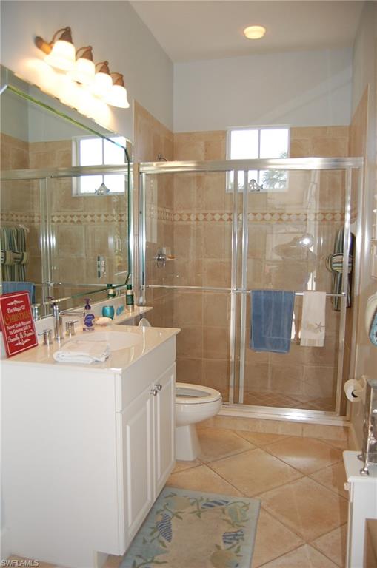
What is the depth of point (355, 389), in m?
2.21
